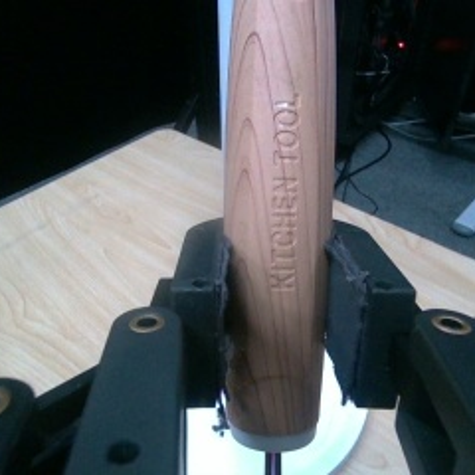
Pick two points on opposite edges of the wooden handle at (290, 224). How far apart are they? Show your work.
Actual span ~ 2.3 cm
Edges: (224, 223), (328, 226)
Span in pixels = sqrt((328 - 224)**2 + (226 - 223)**2) = 104 px
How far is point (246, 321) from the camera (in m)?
0.093
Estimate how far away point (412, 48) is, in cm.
174.4
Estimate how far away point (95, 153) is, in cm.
150.1
